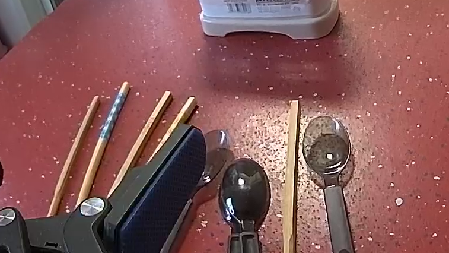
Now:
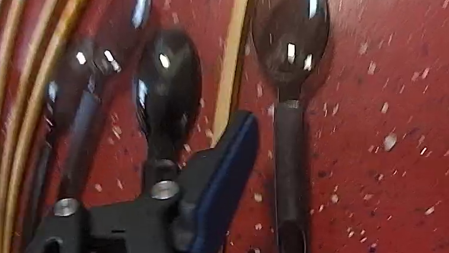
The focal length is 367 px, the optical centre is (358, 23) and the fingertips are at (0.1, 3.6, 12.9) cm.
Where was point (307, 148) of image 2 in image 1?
[346, 211]
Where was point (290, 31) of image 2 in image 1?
[327, 148]
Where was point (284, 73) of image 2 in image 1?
[327, 170]
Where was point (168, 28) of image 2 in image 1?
[241, 161]
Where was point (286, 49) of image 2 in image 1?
[326, 157]
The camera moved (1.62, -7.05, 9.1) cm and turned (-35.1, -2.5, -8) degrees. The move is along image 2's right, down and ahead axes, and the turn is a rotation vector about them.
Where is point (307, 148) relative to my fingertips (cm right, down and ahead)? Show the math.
Match in image 1: (346, 211)
Lens distortion: too large to triangulate
Estimated depth ~ 13.5 cm
Right of the camera ~ -2.0 cm
Down from the camera ~ 4.8 cm
Offset = (right, down, depth) - fingertips = (-2.0, 4.8, 13.5) - (0.1, 3.6, 12.9) = (-2.1, 1.2, 0.6) cm
Would the fingertips close on that exact spot? maybe
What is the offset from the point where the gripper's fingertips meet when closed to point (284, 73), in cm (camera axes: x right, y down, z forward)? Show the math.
Match in image 1: (327, 170)
Lens distortion: too large to triangulate
Estimated depth ~ 14.1 cm
Right of the camera = (x - centre x) * depth / focal length = (284 - 358) * 14.1 / 367 = -2.8 cm
Down from the camera = (y - centre y) * depth / focal length = (73 - 23) * 14.1 / 367 = 1.9 cm
Offset = (right, down, depth) - fingertips = (-2.8, 1.9, 14.1) - (0.1, 3.6, 12.9) = (-2.9, -1.7, 1.2) cm
Would the fingertips close on that exact spot? no
